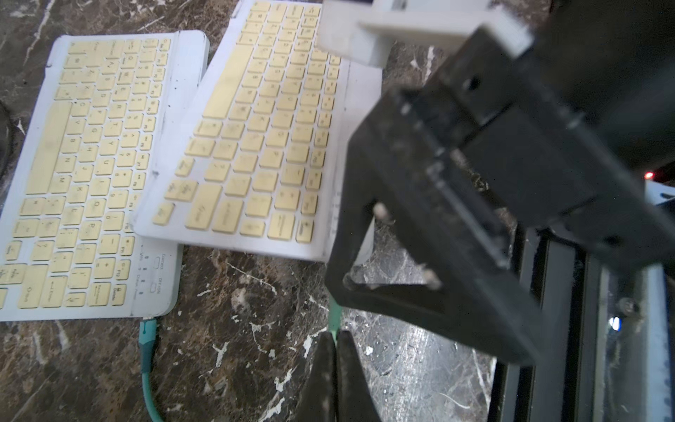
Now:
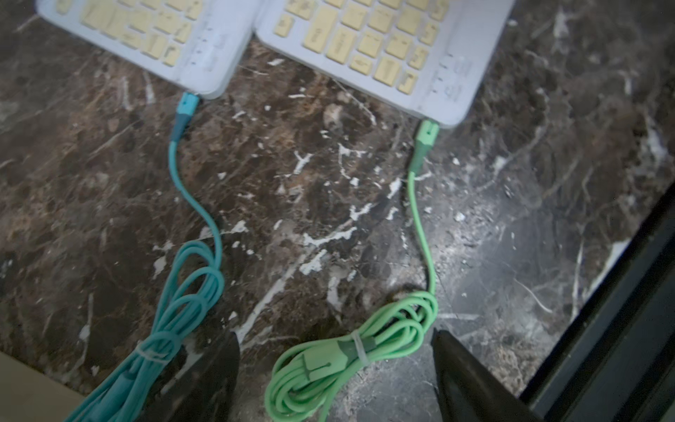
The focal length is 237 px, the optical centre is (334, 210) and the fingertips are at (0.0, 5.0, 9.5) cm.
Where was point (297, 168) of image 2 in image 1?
[217, 361]
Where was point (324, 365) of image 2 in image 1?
out of view
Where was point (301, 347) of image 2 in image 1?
out of view
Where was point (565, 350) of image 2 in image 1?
out of view
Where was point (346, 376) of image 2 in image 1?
out of view
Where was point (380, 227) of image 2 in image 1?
[305, 389]
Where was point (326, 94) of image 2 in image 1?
[229, 282]
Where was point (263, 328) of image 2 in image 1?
out of view
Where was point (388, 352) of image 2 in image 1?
out of view
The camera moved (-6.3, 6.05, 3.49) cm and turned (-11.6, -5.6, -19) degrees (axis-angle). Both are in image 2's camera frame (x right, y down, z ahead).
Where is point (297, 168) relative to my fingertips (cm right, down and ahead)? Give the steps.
In image 1: (217, 361)
Lens distortion: small, but non-square pixels can throw off triangulation
Estimated depth ~ 15.4 cm
Right of the camera ~ -2.4 cm
Down from the camera ~ -2.5 cm
From the fingertips = (right, down, depth) - fingertips = (-2.4, -2.5, 15.4) - (0.0, 5.0, 9.5) = (-2.4, -7.5, 5.9) cm
Between the fingers? no
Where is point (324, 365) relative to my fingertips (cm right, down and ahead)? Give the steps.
In image 1: out of view, so can't triangulate
Estimated depth ~ 12.7 cm
Right of the camera ~ -0.6 cm
Down from the camera ~ 7.8 cm
From the fingertips = (right, down, depth) - fingertips = (-0.6, 7.8, 12.7) - (0.0, 5.0, 9.5) = (-0.6, 2.8, 3.2) cm
Between the fingers? no
